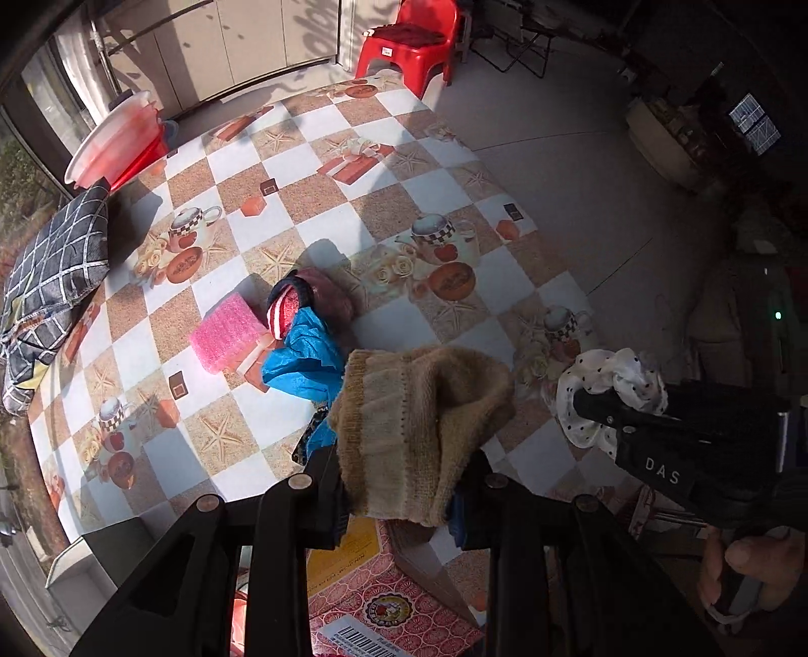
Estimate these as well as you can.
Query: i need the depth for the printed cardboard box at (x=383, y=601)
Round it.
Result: Approximately 11 cm.
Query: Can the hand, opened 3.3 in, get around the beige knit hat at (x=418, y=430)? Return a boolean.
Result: True
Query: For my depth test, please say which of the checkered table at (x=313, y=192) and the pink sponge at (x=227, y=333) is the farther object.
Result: The farther one is the checkered table.
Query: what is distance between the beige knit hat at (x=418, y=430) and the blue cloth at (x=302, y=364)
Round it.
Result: 17 cm or so.
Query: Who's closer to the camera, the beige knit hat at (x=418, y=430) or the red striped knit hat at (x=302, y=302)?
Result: The closer one is the beige knit hat.
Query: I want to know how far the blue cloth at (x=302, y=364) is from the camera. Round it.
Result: It's about 24 cm away.
